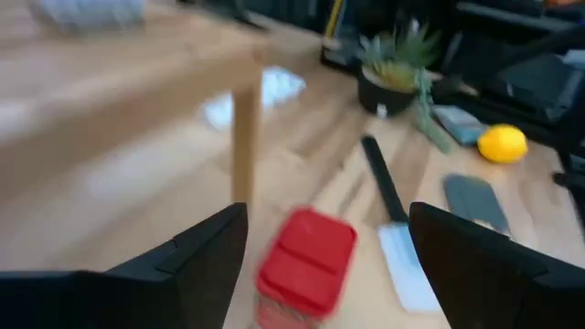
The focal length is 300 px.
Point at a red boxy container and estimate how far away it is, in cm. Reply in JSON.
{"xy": [303, 270], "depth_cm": 16.2}
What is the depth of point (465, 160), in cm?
41.8
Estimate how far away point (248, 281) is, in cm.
23.8
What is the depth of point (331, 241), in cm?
17.9
